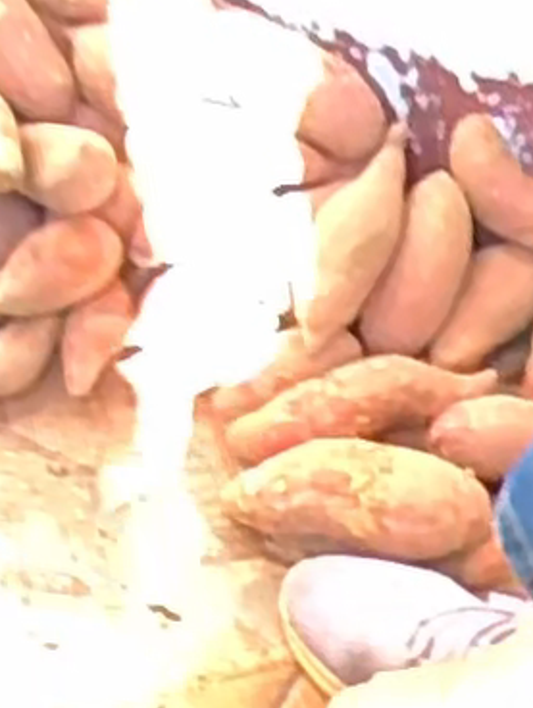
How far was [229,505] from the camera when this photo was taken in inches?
31.44

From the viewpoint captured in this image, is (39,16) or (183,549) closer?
(183,549)

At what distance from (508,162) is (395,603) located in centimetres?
33.2

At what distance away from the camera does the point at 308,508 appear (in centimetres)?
76.0

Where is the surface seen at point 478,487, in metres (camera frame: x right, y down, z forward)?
(0.123, 0.078, 0.762)

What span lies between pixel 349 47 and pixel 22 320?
0.951 ft

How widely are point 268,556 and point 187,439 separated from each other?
10.5 cm

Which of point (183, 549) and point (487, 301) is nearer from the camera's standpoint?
point (183, 549)

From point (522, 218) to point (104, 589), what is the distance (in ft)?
1.217

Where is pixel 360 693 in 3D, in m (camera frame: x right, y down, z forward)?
(0.033, 0.117, 0.444)

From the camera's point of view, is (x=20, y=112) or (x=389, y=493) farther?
(x=20, y=112)

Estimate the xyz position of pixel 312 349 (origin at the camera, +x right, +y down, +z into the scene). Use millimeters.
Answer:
(29, -2, 841)

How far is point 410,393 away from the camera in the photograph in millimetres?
833

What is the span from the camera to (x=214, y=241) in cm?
90.8

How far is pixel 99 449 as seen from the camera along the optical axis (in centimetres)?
83.6

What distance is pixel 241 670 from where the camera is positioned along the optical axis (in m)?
0.729

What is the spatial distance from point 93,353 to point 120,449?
65 mm

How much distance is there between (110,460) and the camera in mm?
830

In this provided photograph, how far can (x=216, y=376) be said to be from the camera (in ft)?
2.852

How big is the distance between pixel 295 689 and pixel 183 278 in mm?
312

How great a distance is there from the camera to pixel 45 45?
0.874 m
